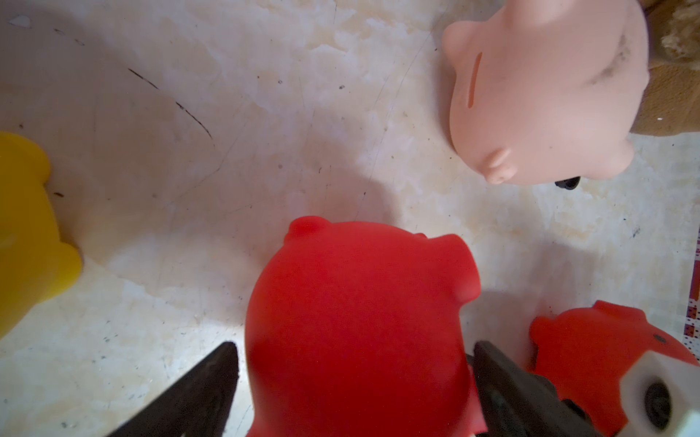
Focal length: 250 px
[request] Sideways distance, fingertips to the pale pink piggy bank seen at (x=550, y=66)?
A. right by 100 millimeters
B. left by 100 millimeters
[reply] A
[request] How far would my fingertips travel in a straight line to get to the red piggy bank seen at (x=358, y=367)?
A. 22 millimeters
B. 48 millimeters
[reply] A
[request] how much further forward from the fingertips to the pale pink piggy bank seen at (x=550, y=66)
A. 31 millimeters
B. 19 millimeters
C. 81 millimeters
D. 50 millimeters
[reply] C
